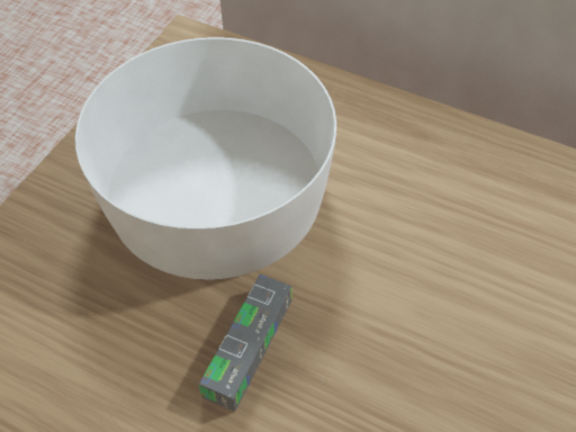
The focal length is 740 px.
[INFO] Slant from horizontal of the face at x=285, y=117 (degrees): 82 degrees
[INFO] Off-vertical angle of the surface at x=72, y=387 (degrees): 90 degrees
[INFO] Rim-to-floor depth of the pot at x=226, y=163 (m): 0.099 metres
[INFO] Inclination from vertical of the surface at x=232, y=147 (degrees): 90 degrees
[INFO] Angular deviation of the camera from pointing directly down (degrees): 37 degrees
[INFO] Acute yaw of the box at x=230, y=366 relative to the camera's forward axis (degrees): 25 degrees
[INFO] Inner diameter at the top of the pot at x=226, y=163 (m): 0.253 metres
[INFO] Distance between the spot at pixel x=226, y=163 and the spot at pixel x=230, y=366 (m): 0.259 metres
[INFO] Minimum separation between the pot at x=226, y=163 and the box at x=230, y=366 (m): 0.017 metres
